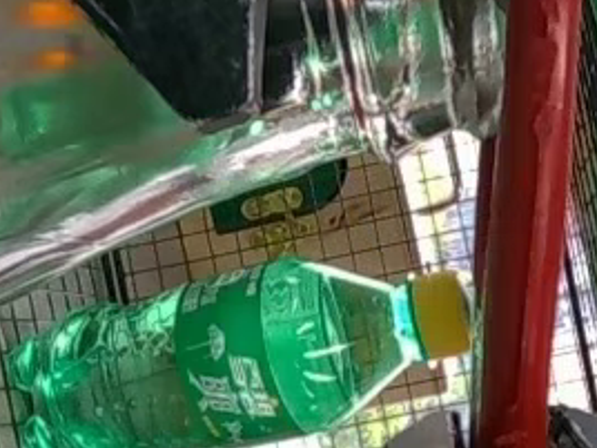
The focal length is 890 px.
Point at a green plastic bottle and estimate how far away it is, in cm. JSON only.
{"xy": [232, 362], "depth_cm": 28.1}
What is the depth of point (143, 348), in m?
0.291
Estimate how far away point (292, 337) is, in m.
0.282
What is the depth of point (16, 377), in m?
0.306
